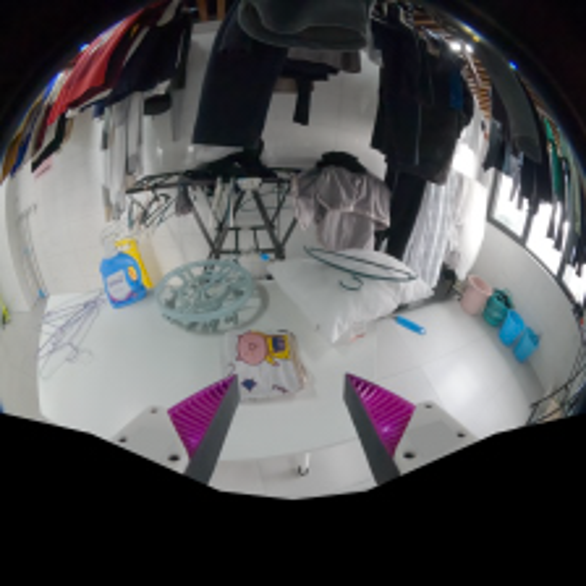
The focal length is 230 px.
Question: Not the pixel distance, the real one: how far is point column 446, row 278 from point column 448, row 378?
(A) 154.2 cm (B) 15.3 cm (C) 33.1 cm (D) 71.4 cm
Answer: (A)

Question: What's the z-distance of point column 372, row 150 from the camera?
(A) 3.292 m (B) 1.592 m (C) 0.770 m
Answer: (B)

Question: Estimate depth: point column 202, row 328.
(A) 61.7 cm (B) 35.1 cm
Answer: (A)

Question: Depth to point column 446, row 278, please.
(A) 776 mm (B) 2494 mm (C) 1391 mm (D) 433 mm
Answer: (B)

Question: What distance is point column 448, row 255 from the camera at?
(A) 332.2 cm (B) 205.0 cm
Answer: (B)

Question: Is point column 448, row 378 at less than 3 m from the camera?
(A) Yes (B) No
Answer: (A)

